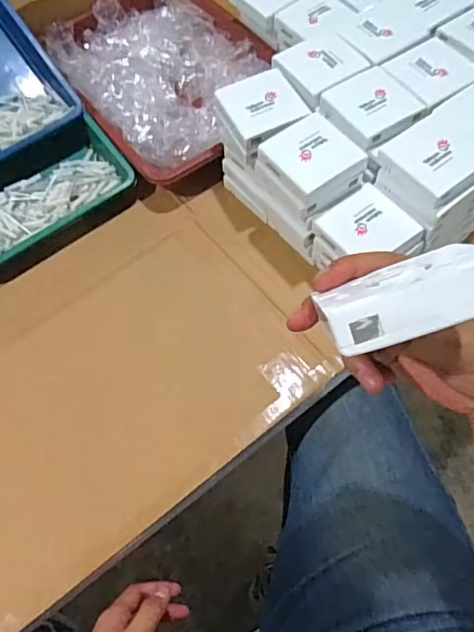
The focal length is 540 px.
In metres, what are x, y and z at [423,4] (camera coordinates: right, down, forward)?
(0.235, -0.393, 0.674)

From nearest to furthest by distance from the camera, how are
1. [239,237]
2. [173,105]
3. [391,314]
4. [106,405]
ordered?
[391,314] → [106,405] → [239,237] → [173,105]

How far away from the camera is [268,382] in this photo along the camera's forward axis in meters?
0.594

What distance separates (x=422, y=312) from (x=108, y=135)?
0.562 meters

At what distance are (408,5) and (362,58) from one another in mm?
122

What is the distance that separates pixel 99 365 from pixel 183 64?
46.1cm

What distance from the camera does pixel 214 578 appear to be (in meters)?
1.178

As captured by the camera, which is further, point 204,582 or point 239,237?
point 204,582

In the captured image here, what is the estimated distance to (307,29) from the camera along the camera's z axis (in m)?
0.688

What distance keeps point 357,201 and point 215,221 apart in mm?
189

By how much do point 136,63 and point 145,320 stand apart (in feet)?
1.263

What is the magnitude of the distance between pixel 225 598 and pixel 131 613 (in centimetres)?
74.1

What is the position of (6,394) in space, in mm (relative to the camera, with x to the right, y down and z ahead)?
(-253, 87, 595)

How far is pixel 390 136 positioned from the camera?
591mm

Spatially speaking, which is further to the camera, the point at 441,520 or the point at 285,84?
the point at 285,84

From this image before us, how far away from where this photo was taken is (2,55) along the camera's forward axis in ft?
2.349

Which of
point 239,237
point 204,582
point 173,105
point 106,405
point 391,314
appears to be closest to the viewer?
point 391,314

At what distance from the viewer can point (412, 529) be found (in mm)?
491

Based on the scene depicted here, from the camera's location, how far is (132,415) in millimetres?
583

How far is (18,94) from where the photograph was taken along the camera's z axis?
713 millimetres

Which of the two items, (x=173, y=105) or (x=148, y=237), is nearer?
(x=148, y=237)

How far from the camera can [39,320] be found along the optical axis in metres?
0.640

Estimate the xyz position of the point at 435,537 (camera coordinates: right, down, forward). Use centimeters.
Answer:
(17.6, 19.7, 48.5)
